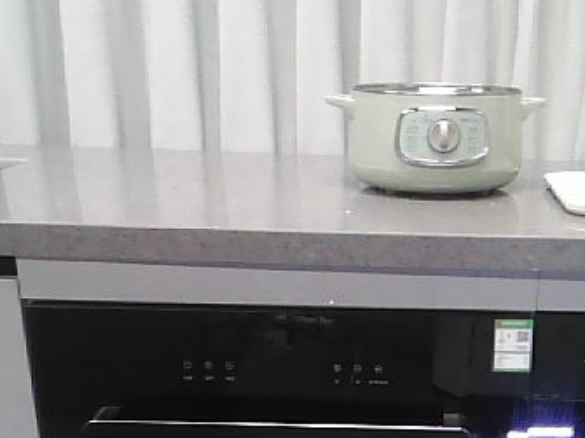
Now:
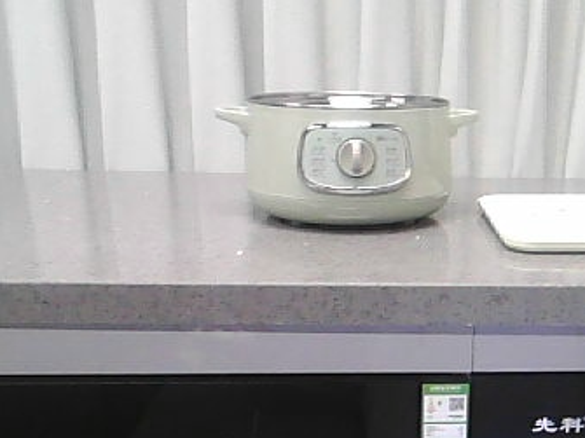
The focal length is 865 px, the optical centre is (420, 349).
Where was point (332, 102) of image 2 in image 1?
[422, 90]
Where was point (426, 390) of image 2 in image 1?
[498, 324]
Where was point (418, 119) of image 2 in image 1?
[495, 105]
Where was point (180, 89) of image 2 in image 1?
[287, 82]
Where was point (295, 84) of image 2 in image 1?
[389, 78]
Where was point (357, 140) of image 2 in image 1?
[444, 121]
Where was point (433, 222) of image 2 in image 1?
[505, 194]
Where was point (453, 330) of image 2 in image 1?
[521, 274]
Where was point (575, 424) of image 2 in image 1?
out of view
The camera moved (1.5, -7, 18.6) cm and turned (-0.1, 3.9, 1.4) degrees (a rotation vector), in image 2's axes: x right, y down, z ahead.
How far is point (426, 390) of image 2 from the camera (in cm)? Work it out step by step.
Match in image 1: (498, 324)
Lens distortion: small
Corrected for the turn = (498, 324) rotated by (0.1, -3.9, -1.4) degrees = (438, 321)
Disparity in y = 321 − 390 = -69 px
Pixels from centre = 321 − 349 = -28 px
Depth = (focal length × move down − pixels from centre × move ahead) ÷ disparity = (865 × (-7) − (-28) × 18.6) ÷ (-69) = (-6055 − (-520.8)) ÷ (-69) = -5534.2 ÷ (-69) = 80.2 cm
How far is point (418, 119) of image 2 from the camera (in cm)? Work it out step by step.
Match in image 1: (495, 105)
Lens distortion: small
Corrected for the turn = (495, 105) rotated by (0.1, -3.9, -1.4) degrees = (430, 103)
Disparity in y = 103 − 119 = -16 px
Pixels from centre = 103 − 349 = -246 px
Depth = (focal length × move down − pixels from centre × move ahead) ÷ disparity = (865 × (-7) − (-246) × 18.6) ÷ (-16) = (-6055 − (-4575.6)) ÷ (-16) = -1479.4 ÷ (-16) = 92.5 cm
